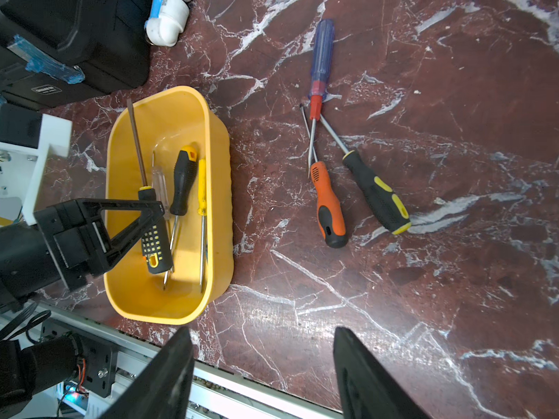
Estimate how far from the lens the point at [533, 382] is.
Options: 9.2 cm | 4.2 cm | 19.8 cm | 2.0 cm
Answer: 19.8 cm
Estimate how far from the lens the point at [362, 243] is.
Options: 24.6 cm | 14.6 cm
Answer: 24.6 cm
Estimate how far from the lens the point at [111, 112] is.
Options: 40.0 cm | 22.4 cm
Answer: 40.0 cm
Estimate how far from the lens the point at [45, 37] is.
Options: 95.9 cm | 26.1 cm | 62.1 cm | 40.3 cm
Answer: 26.1 cm
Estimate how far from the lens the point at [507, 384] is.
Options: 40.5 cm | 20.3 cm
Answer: 20.3 cm
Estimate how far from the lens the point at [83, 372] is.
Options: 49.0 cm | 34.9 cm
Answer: 34.9 cm
